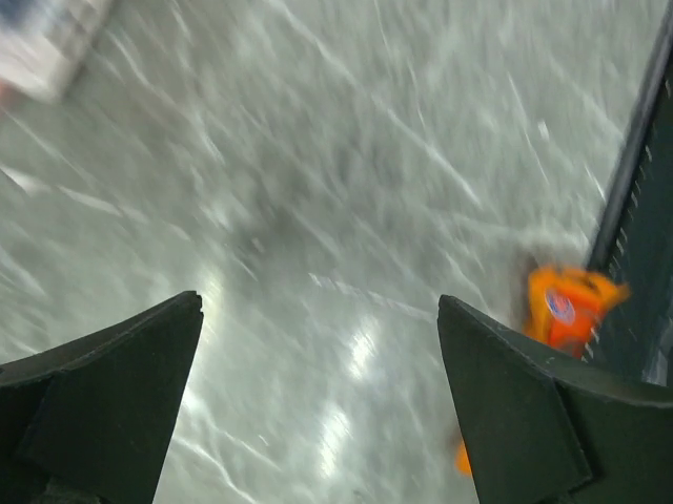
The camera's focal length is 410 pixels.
the surface at column 52, row 333 depth estimate: 27.8 cm.
depth of the surface at column 244, row 483: 29.9 cm.
the surface at column 134, row 280 depth value: 28.5 cm.
camera depth of the surface at column 161, row 336: 11.5 cm.
